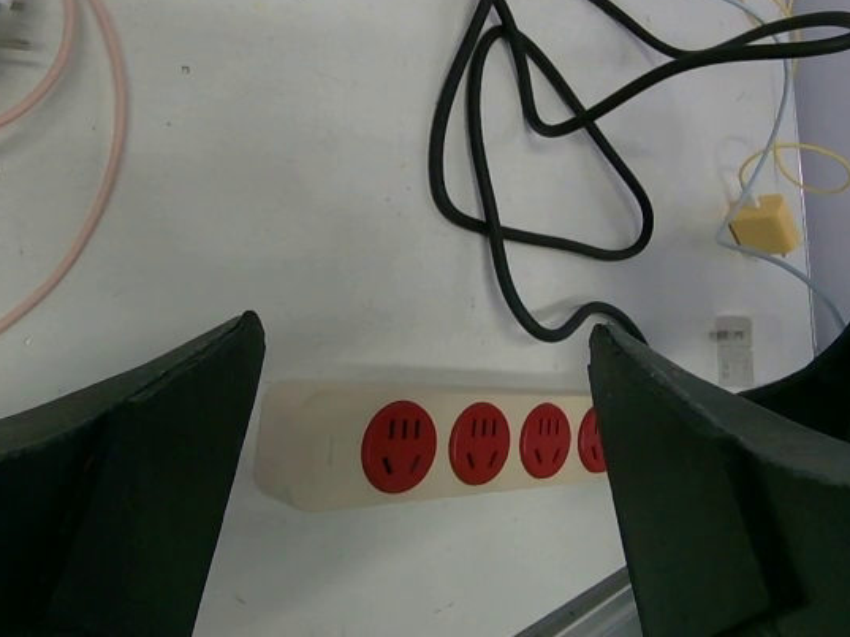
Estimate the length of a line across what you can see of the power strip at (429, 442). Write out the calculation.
True size ≈ 4.7 cm
Opposite edges: (429, 387), (429, 498)
Size in the image = 498 - 387 = 111 px
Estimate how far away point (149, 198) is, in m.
0.22
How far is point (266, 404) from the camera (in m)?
0.24
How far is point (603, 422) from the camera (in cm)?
13.7
